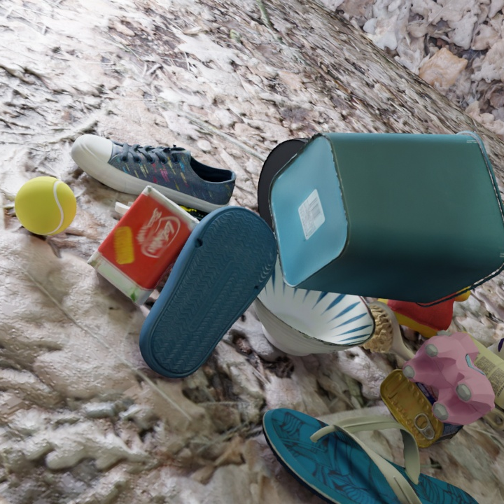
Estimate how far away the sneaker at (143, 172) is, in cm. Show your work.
Opposite edges: (71, 150), (233, 189)
Real size across the view ≈ 23.3 cm
Apparent size = √((233 − 71)² + (189 − 150)²) = 167 px
Focal length ≈ 640 px
Depth = focal length × real size ÷ apparent size = 640 × 23.3 ÷ 167 = 89.3 cm
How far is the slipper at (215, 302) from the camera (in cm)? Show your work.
Opposite edges: (255, 213), (159, 374)
Real size across the view ≈ 20.3 cm
Apparent size = √((255 − 159)² + (374 − 213)²) = 187 px
Depth = focal length × real size ÷ apparent size = 640 × 20.3 ÷ 187 = 69.5 cm
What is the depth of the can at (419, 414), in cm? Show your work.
Opposite edges: (388, 374), (448, 439)
Real size across the view ≈ 11.2 cm
Apparent size = √((448 − 388)² + (439 − 374)²) = 88 px
Depth = focal length × real size ÷ apparent size = 640 × 11.2 ÷ 88 = 81.5 cm
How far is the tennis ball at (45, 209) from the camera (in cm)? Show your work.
Opposite edges: (14, 205), (76, 205)
Real size across the view ≈ 7.0 cm
Apparent size = 76 − 14 = 62 px
Depth = focal length × real size ÷ apparent size = 640 × 7.0 ÷ 62 = 72.3 cm
